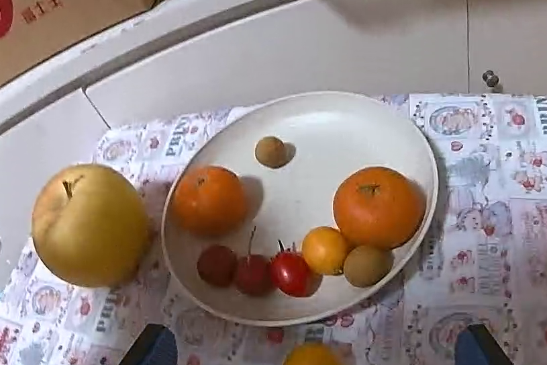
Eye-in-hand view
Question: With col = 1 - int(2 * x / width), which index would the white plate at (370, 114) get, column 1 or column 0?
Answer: column 0

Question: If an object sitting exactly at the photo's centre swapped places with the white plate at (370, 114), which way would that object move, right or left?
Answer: right

